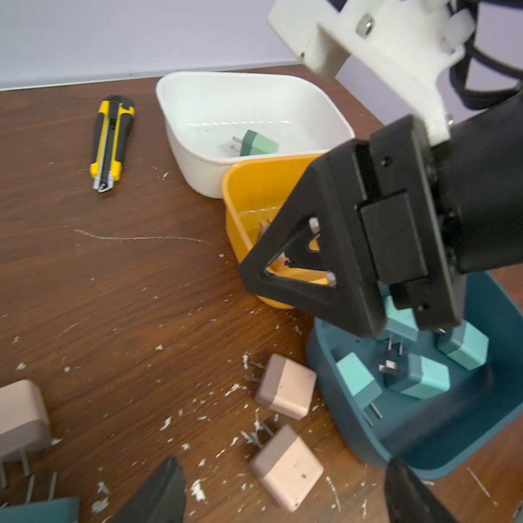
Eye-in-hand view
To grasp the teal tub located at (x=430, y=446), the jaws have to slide right.
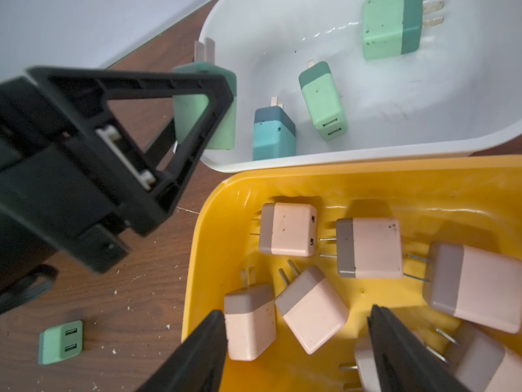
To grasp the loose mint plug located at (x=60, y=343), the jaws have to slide left.
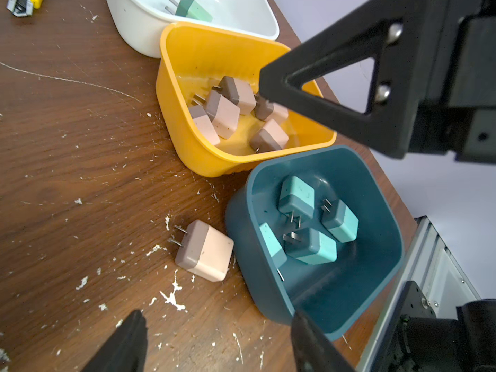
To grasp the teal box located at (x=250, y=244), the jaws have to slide right.
